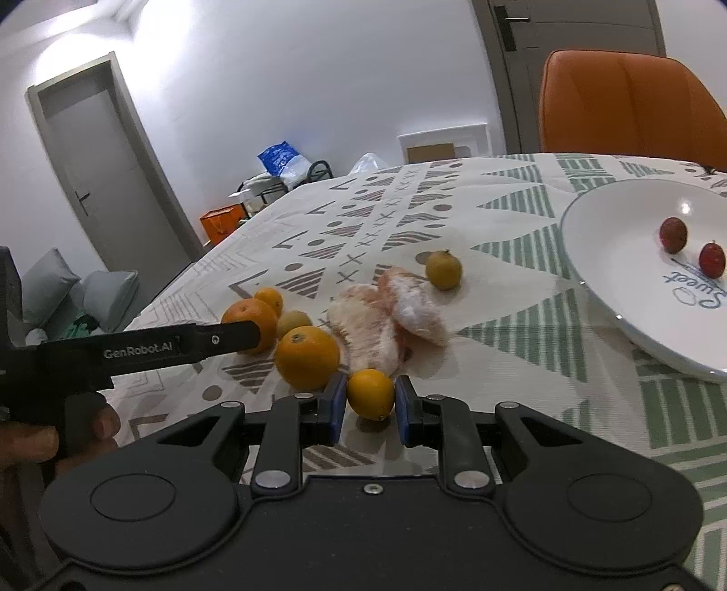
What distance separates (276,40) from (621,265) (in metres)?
1.937

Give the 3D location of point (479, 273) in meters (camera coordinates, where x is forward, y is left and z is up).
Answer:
(0.224, -0.072, 0.018)

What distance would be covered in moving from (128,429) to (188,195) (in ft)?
8.753

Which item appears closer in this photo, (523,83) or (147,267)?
(523,83)

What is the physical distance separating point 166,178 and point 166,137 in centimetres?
32.5

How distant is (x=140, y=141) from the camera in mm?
1895

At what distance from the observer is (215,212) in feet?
7.645

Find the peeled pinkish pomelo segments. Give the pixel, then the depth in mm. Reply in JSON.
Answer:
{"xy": [386, 318], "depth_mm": 196}

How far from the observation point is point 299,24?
127.7 centimetres

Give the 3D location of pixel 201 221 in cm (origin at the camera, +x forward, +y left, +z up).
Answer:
(235.4, 134.0, 62.0)

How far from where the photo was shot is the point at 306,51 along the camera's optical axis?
1380 millimetres

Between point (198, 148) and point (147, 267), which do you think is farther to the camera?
point (147, 267)

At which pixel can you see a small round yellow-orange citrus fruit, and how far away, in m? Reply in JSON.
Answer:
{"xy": [370, 393], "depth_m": 0.121}

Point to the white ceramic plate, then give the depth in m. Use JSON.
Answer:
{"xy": [605, 254], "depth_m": 0.183}

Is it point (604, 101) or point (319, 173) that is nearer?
point (604, 101)

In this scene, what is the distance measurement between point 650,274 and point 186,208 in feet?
9.373

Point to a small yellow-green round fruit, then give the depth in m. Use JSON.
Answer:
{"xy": [443, 271], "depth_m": 0.218}

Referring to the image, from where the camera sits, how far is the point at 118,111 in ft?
5.717

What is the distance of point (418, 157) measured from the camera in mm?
1549

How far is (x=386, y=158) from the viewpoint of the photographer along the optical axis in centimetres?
165.5

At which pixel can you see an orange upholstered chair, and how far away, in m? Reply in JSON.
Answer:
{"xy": [627, 104], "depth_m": 0.438}

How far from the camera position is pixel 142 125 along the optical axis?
188.9 centimetres
